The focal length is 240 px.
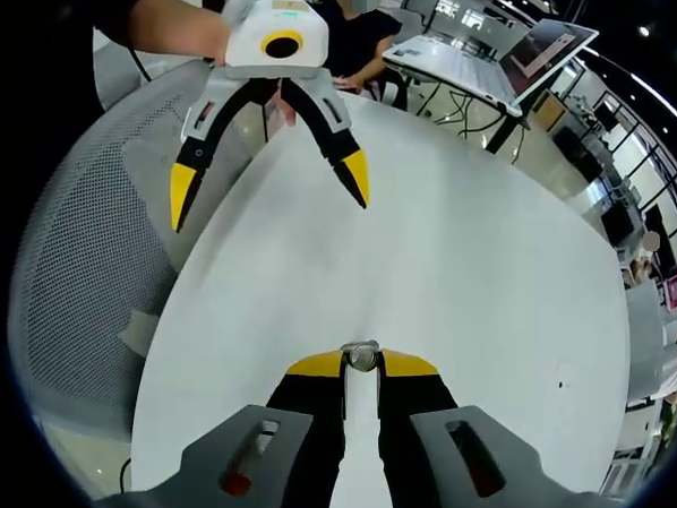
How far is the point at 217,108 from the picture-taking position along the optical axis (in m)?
0.13

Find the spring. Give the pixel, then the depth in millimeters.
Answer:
[361,352], 121 millimeters

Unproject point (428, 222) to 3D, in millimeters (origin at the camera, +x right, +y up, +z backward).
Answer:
(122, 43, -310)

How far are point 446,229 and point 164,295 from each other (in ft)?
1.25

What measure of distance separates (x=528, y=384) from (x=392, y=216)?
1.040 feet

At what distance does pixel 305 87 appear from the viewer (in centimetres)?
15.3

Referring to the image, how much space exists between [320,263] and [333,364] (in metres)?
0.17

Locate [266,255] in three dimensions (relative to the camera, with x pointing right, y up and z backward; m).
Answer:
(-0.079, -0.001, -0.255)

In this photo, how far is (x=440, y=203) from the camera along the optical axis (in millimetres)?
331

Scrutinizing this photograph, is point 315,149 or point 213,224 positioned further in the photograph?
point 315,149

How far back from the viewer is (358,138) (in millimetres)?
365

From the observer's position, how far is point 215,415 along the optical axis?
0.564 feet

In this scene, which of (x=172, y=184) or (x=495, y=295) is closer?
(x=172, y=184)

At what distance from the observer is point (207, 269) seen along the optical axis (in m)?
0.24

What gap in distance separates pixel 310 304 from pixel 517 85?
0.49 metres

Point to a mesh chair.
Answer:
(85,275)

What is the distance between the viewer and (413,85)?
70.85 inches

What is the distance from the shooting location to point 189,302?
0.22 m

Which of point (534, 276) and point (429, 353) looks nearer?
point (429, 353)
